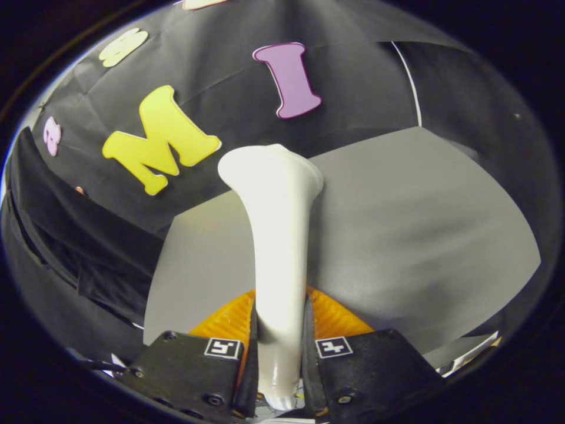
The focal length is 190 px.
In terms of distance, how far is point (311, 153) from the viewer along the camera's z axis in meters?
0.643

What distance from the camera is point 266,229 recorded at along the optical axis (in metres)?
0.124

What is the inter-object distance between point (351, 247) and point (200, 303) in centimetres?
17.3

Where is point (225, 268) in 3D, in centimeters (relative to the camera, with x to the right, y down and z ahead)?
(-6.7, 7.5, 20.5)

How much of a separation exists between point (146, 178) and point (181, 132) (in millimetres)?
306

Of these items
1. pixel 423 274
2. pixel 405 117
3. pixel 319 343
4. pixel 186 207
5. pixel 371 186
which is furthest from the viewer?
pixel 186 207

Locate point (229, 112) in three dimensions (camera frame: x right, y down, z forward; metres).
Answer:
(-0.155, -0.336, 0.471)

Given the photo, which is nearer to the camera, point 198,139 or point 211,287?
point 211,287

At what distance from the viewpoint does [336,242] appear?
6.16 inches

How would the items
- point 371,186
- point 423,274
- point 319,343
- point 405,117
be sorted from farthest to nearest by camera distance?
point 405,117
point 371,186
point 423,274
point 319,343

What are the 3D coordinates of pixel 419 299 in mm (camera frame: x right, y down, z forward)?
(93, 68, 89)

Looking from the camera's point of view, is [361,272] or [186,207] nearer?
[361,272]

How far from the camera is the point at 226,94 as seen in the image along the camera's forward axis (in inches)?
16.36

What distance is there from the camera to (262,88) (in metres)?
0.421

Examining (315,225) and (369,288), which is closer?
(369,288)

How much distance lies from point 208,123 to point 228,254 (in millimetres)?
486

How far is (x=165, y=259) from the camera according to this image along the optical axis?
0.876 feet

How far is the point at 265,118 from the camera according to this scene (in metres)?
0.507

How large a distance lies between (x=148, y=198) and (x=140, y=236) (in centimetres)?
60.5

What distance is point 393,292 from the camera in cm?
10.2

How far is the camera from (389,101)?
449mm

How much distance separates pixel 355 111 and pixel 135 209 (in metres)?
1.102

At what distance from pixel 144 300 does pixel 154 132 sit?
56.7 cm
